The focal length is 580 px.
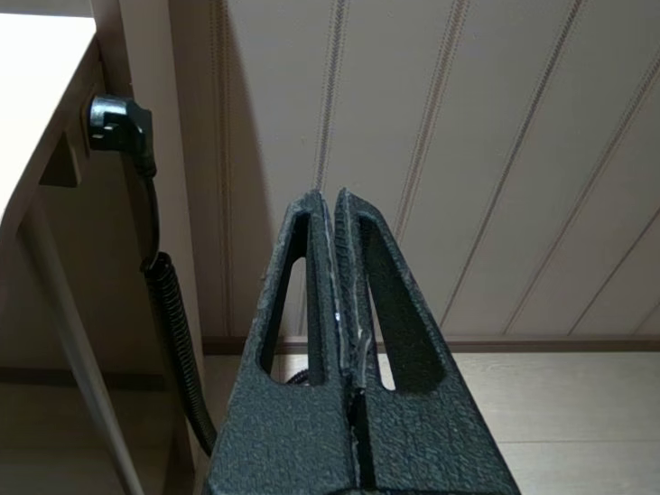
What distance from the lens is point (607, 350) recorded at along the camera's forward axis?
111.5cm

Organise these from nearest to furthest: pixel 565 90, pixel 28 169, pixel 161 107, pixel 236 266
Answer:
pixel 28 169 < pixel 161 107 < pixel 565 90 < pixel 236 266

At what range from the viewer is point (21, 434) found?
0.982 meters

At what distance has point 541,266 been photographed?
94.0cm

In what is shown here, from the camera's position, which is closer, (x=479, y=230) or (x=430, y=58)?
(x=430, y=58)

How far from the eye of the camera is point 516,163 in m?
0.771

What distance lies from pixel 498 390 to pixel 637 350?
0.926 ft

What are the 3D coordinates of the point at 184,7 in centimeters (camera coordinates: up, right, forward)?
(24.7, -15.0, 57.9)

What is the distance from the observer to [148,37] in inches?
17.42

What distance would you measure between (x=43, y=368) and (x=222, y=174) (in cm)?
58.8

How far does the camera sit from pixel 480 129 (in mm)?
727

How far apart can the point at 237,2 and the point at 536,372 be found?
2.722ft

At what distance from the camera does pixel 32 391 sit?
40.62 inches

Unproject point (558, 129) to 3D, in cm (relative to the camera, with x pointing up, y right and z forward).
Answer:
(14.4, 27.5, 72.6)

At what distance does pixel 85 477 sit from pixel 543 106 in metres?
0.898

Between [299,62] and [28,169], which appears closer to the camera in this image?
[28,169]

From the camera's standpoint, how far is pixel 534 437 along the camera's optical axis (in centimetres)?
100.2
